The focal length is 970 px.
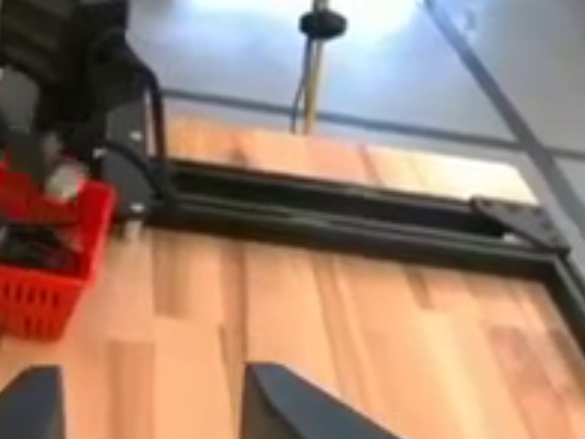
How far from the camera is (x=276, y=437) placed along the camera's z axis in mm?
93

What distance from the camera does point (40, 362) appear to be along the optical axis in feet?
1.787

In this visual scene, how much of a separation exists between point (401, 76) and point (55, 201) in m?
2.930

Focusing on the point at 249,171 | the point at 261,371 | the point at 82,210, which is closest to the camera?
the point at 261,371

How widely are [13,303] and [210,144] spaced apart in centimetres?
30.1

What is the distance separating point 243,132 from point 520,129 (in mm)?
2563

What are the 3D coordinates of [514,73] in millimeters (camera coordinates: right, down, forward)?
(756, -519, 3719)

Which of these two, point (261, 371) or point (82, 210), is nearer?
point (261, 371)

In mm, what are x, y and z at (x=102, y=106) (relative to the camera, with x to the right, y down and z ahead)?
(-127, -75, 634)

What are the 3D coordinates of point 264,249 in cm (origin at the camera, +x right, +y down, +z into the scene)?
(-2.4, 2.2, 70.8)

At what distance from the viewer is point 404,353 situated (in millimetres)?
648

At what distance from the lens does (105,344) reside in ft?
1.885

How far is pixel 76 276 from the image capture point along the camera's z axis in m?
0.556

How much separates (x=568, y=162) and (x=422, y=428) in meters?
2.683

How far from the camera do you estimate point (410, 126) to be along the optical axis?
3.124m

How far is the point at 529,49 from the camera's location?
3.968 meters

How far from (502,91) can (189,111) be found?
1238 mm

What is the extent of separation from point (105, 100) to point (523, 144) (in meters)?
2.690

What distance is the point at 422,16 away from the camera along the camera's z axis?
4.030 meters

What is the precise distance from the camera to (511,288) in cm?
75.0

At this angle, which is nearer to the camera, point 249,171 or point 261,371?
point 261,371

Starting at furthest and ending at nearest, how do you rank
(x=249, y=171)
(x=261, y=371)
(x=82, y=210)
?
(x=249, y=171)
(x=82, y=210)
(x=261, y=371)
